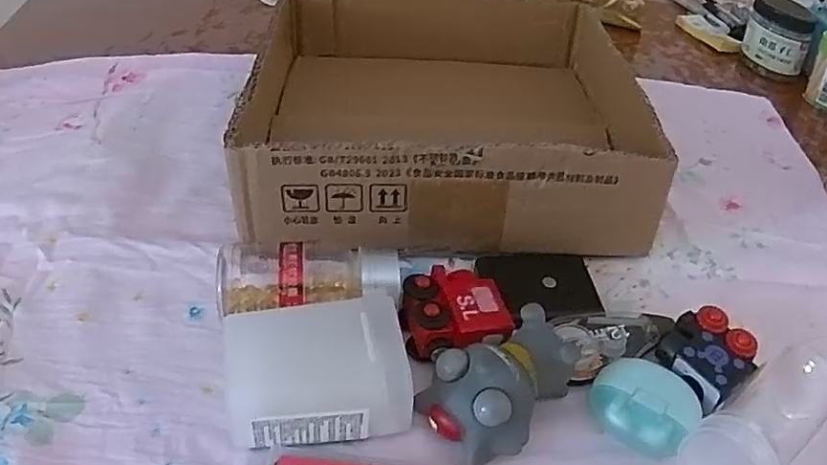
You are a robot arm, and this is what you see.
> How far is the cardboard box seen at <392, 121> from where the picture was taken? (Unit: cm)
Roughly 50.1 cm
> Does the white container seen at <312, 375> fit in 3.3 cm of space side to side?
No
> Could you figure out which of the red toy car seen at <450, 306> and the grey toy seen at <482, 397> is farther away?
The red toy car
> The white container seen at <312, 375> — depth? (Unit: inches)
Roughly 12.2 in
